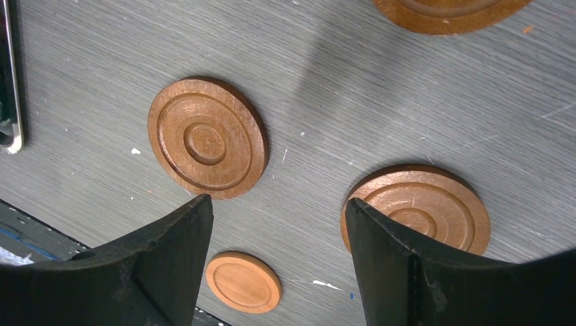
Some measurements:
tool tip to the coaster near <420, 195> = 12 centimeters
